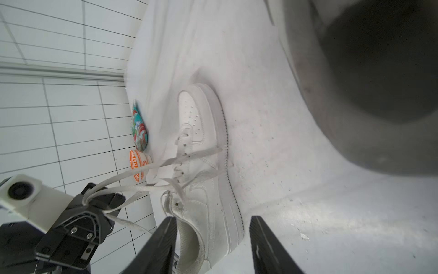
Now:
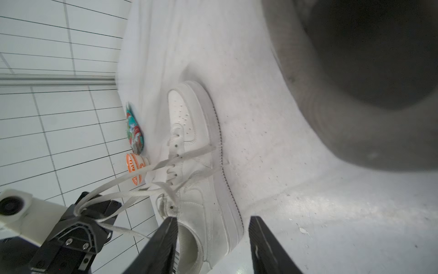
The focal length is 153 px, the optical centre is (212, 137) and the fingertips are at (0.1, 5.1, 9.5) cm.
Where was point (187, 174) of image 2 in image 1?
[193, 173]
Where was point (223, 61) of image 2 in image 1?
[235, 67]
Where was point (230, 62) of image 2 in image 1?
[242, 69]
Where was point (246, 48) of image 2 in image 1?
[258, 56]
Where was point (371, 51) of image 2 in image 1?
[379, 69]
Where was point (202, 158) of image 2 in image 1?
[209, 159]
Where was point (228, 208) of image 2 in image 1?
[230, 209]
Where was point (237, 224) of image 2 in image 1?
[238, 226]
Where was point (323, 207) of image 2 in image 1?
[325, 214]
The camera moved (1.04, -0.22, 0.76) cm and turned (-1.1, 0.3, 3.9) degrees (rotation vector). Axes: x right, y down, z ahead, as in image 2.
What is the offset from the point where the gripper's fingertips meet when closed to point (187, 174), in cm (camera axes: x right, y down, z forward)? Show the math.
Same point in image 1: (193, 173)
Lens distortion: small
Corrected for the turn = (193, 173) rotated by (1.1, -0.3, -3.9) degrees = (195, 171)
Shift in x = 195 - 187 = 8 px, too small to triangulate
Estimated depth ≈ 21.7 cm
Right of the camera ≈ -3.6 cm
Down from the camera ≈ 5.0 cm
From the fingertips = (right, down, depth) - fingertips = (-3.6, 5.0, 21.7) - (0.1, 5.1, 9.5) = (-3.7, -0.1, 12.2) cm
Would closing now pinch that exact spot? no
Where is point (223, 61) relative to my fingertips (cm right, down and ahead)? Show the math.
Same point in image 1: (235, 67)
Lens distortion: small
Corrected for the turn = (235, 67) rotated by (1.1, -0.3, -3.9) degrees = (229, 62)
Shift in x = 229 - 223 = 6 px, too small to triangulate
Estimated depth ≈ 21.5 cm
Right of the camera ≈ 1.6 cm
Down from the camera ≈ -9.9 cm
From the fingertips = (right, down, depth) - fingertips = (1.6, -9.9, 21.5) - (0.1, 5.1, 9.5) = (1.5, -15.0, 12.0) cm
Would closing now pinch that exact spot? no
